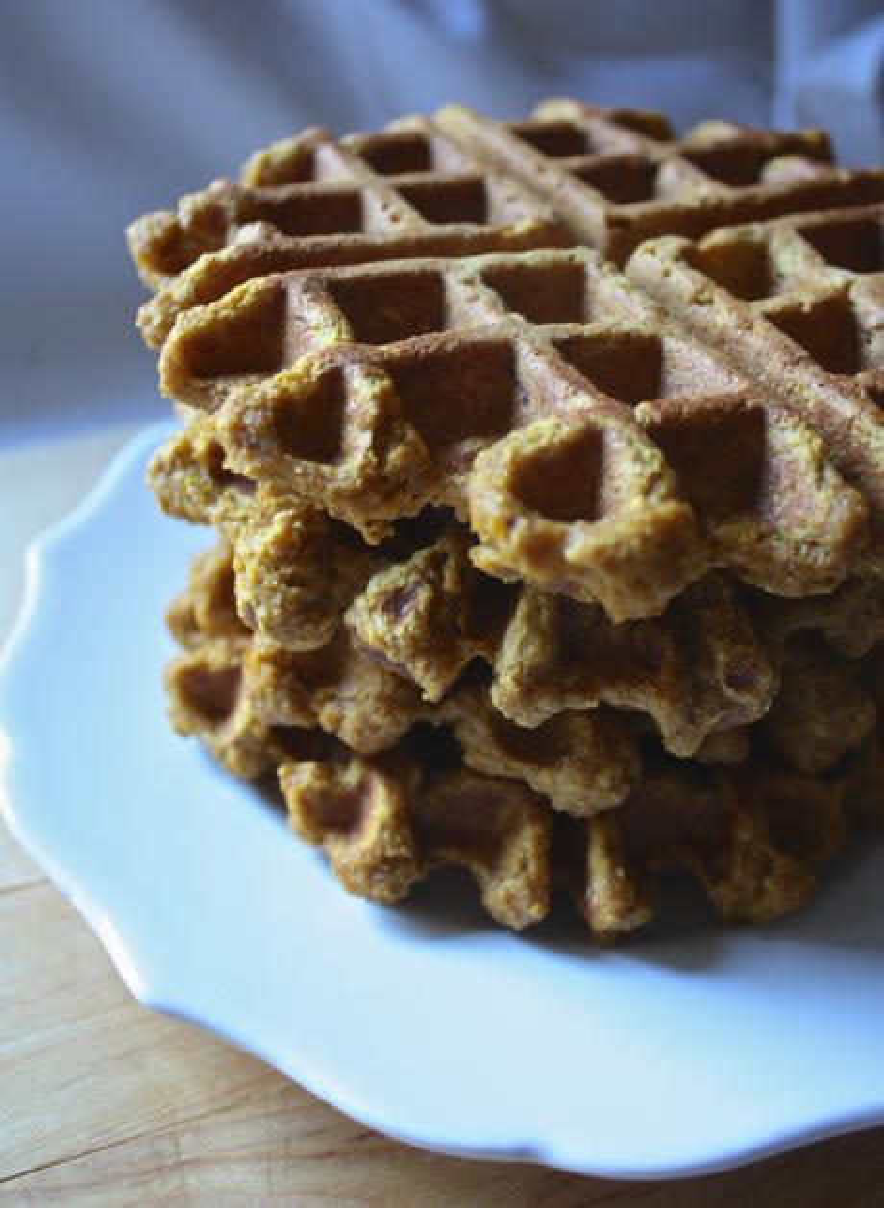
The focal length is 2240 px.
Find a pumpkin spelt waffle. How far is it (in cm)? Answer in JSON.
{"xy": [517, 423], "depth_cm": 35.6}
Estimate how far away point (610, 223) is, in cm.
41.6
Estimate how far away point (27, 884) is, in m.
0.408
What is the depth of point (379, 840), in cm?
37.3
